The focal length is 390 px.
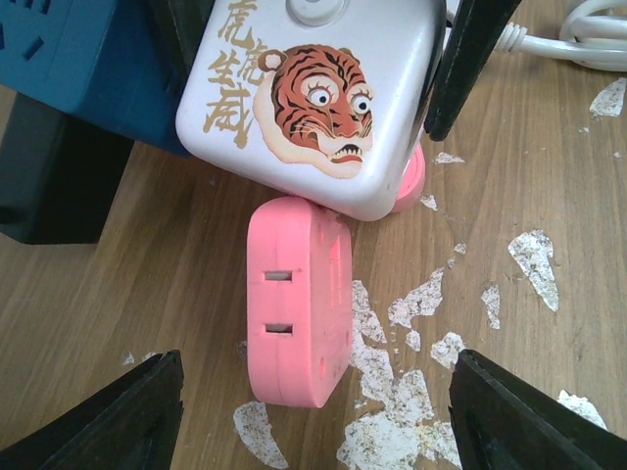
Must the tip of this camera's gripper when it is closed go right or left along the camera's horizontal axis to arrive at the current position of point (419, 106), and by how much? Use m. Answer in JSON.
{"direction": "right", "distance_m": 0.026}

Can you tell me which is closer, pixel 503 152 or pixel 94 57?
pixel 94 57

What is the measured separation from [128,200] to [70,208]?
1.95 inches

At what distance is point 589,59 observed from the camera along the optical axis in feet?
0.611

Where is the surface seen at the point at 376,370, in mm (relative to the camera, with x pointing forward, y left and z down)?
(148, -25, 51)

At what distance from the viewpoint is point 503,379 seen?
74 mm

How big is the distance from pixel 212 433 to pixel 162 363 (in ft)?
0.249

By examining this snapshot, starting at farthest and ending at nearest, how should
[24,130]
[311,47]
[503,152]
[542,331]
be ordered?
[503,152], [542,331], [24,130], [311,47]

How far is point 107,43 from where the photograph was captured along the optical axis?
103 mm

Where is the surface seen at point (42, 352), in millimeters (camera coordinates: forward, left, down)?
(160, 114, 48)

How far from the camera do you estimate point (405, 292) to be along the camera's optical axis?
0.519 feet

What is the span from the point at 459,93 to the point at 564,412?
68 millimetres

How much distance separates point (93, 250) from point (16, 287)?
3.7cm

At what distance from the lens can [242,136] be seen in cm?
9.2

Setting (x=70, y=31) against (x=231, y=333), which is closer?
(x=70, y=31)

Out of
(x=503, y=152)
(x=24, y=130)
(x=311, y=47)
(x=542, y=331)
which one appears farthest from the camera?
(x=503, y=152)

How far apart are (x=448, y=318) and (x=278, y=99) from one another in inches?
4.30

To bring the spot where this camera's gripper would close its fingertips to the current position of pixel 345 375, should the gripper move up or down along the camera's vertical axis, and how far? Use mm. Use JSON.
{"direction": "down", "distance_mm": 18}

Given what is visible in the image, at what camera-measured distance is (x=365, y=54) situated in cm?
8.7

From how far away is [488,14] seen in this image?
0.248 feet

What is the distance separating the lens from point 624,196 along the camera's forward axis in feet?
0.545

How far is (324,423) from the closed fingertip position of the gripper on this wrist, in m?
0.058

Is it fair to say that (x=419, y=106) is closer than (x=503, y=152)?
Yes

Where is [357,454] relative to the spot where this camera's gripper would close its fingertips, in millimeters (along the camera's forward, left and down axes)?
(42, -15, 44)

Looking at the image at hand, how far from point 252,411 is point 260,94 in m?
0.114

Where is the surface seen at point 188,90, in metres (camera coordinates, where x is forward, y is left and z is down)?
(0.097, 0.031, -0.038)

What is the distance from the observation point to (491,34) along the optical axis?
0.257 feet
